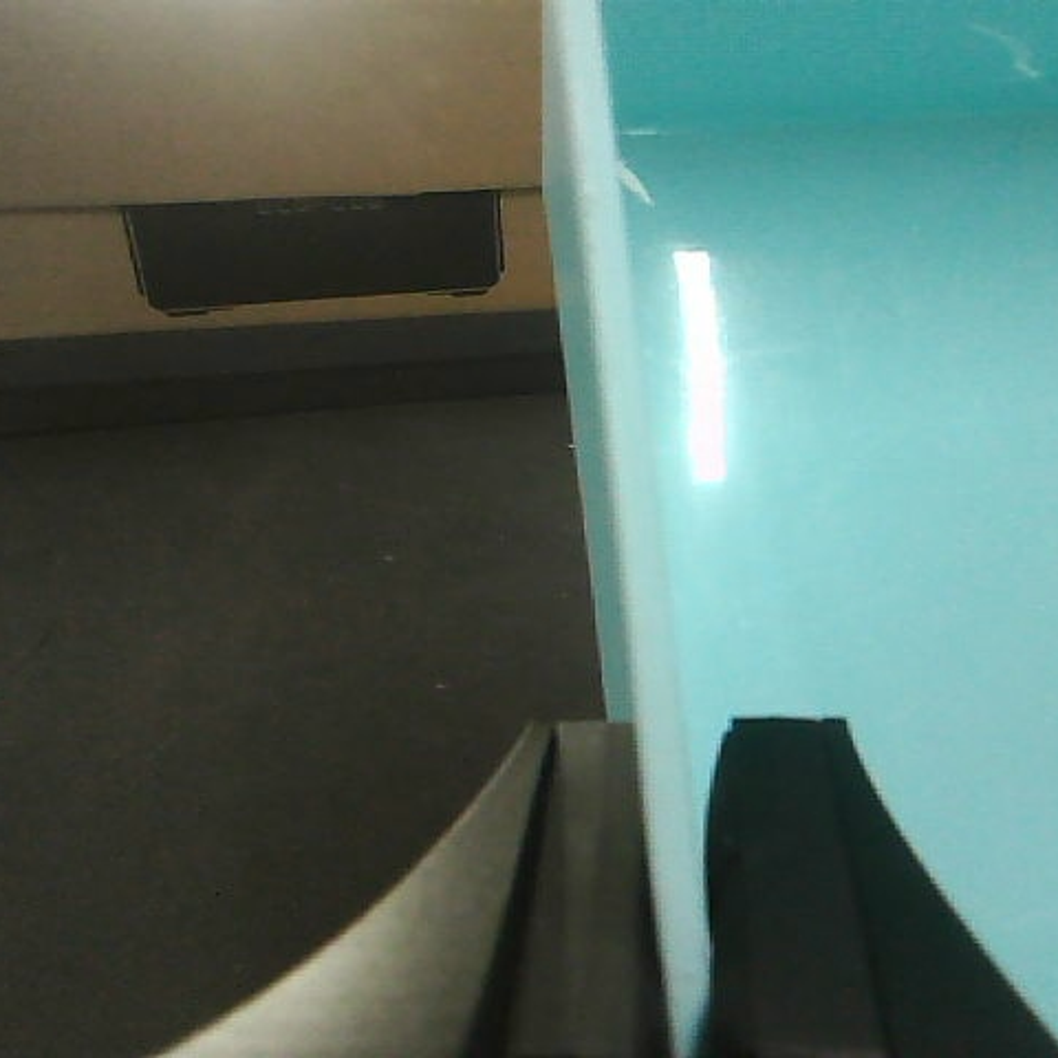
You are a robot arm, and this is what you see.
### Does the width of the dark panel exceed 4 cm?
Options: Yes | No
Yes

### distance camera the cardboard box
Options: 32.9 cm | 69.5 cm
69.5 cm

### camera to the dark panel distance pls
Options: 160.8 cm | 75.3 cm | 343.6 cm
75.3 cm

### Whats the length of the dark panel
Options: 11.6 cm | 24.3 cm
24.3 cm

### Let me know the depth of the blue bin.
Options: 9.9 cm | 20.5 cm
20.5 cm

